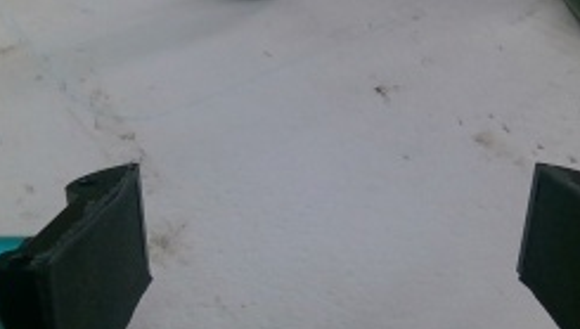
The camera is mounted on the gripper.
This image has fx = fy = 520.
### Along the viewing direction, how far away is the surface at (x=268, y=162), in m? Format: JSON
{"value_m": 0.204}

### I want to know how far the surface at (x=185, y=98) is from the camera. In m, please. Format: JSON
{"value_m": 0.227}

### delta depth the surface at (x=401, y=36) vs the surface at (x=342, y=183), in m? Format: JSON
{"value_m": 0.082}

### Does the surface at (x=58, y=164) sit beyond the 0.4 meters mark from the camera? Format: JSON
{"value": false}

### how far between the surface at (x=268, y=162) and the surface at (x=58, y=164)
In m, please. Format: JSON
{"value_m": 0.080}

### Quick one: how much further out is the surface at (x=432, y=65) than the surface at (x=410, y=159), in m? Format: JSON
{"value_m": 0.052}

